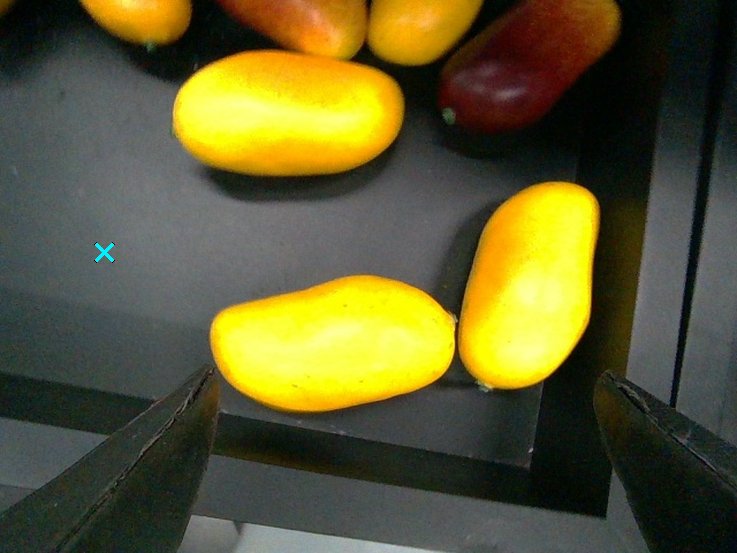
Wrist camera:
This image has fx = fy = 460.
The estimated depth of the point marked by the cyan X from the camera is 24 centimeters.
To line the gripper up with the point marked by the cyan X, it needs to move 15 centimeters left.
